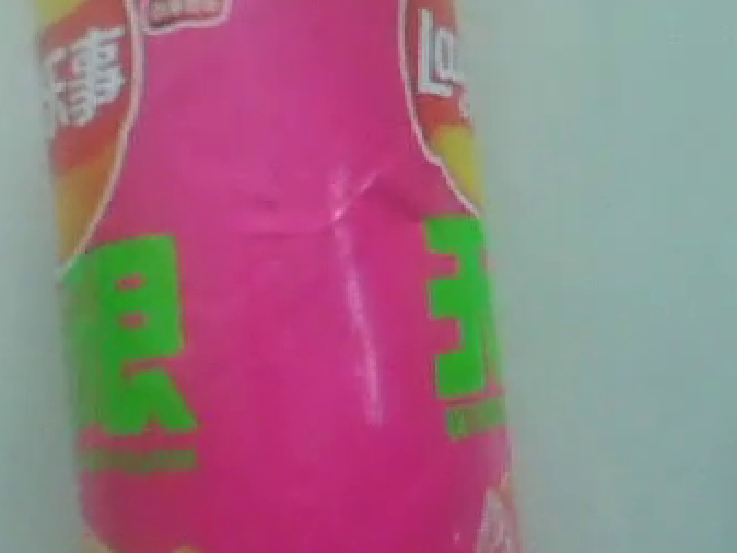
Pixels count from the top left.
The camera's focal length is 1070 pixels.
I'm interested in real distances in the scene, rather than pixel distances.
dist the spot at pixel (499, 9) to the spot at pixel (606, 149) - 3.2 cm.
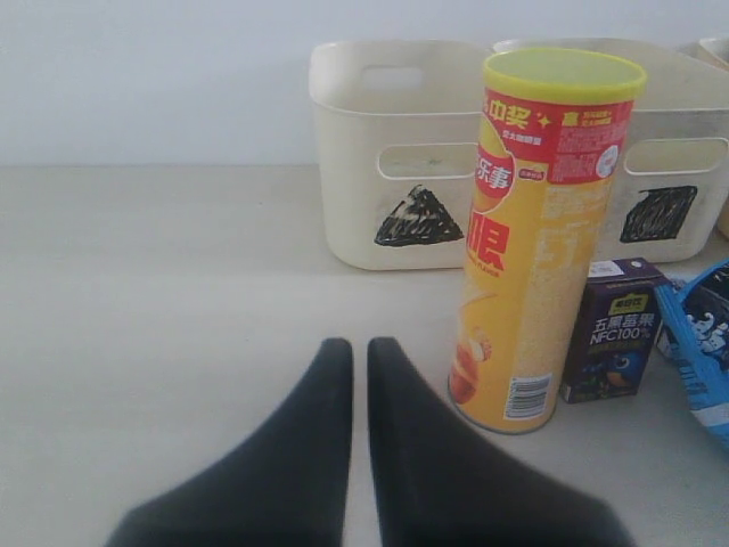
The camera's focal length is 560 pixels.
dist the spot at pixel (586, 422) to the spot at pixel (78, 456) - 29.9 cm.
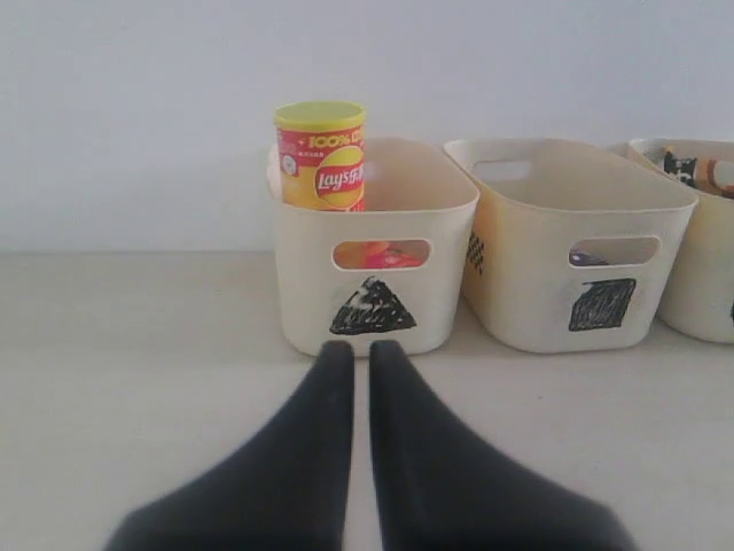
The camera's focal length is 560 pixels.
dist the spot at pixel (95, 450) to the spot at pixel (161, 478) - 5.7 cm.
